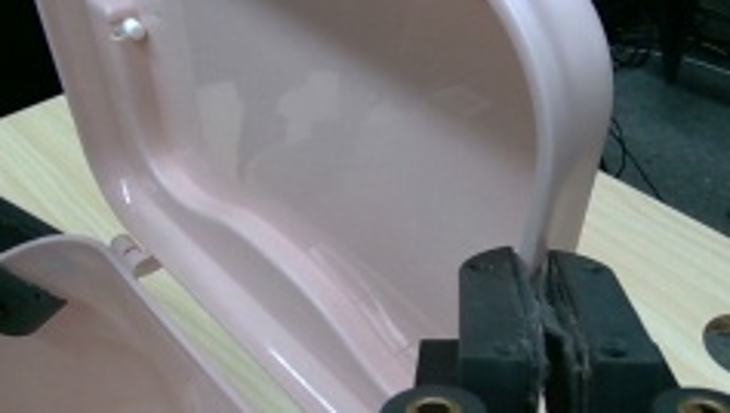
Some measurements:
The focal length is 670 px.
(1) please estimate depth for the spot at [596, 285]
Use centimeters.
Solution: 9.1
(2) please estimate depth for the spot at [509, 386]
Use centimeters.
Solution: 7.5
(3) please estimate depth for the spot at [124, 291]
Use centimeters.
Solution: 29.8
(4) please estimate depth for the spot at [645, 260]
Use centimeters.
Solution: 43.4
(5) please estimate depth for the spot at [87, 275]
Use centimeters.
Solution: 30.7
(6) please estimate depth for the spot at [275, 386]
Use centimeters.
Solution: 38.2
